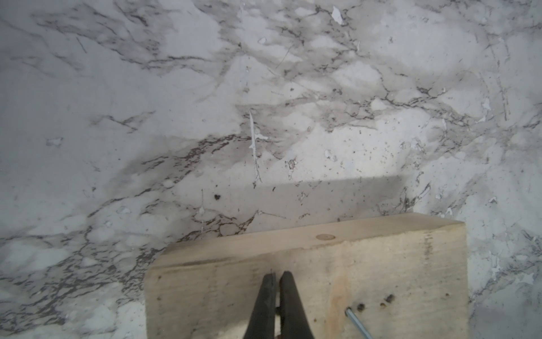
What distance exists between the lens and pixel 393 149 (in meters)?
0.138

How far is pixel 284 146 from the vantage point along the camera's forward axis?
4.69 inches

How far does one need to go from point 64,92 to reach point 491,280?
33.5 cm

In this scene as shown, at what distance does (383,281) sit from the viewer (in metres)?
0.097

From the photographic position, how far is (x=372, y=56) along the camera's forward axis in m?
0.130

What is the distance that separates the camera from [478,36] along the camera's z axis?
15.0cm

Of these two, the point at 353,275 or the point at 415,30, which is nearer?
the point at 353,275

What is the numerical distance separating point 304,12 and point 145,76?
9.8 cm

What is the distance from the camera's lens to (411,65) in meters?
0.138

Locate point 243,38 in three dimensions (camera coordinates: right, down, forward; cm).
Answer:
(-1.8, -7.2, 10.9)

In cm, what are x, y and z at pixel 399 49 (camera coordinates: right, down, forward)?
(8.8, -8.1, 13.4)

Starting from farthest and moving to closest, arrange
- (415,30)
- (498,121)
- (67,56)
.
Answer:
(498,121)
(415,30)
(67,56)

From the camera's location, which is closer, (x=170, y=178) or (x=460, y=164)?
(x=170, y=178)

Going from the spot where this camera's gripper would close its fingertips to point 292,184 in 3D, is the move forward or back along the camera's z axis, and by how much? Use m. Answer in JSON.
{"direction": "forward", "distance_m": 0.027}

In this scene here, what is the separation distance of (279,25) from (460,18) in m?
0.145

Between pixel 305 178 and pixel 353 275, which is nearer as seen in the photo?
pixel 353 275

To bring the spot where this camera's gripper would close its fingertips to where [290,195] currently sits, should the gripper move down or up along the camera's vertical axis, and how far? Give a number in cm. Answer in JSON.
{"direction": "up", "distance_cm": 3.6}

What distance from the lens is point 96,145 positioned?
96 mm

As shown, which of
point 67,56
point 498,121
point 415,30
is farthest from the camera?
point 498,121

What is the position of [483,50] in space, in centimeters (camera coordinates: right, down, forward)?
(16.9, -9.2, 15.3)

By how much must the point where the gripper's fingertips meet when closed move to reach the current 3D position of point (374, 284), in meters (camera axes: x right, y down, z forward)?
(0.051, 0.002, 0.001)

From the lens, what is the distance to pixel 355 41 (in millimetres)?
126

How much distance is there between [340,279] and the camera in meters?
0.090

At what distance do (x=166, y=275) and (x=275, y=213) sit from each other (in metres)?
0.064

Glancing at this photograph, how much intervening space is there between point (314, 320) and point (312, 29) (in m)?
0.150

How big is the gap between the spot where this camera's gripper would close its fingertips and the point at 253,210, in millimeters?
38

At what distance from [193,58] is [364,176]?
0.127 meters
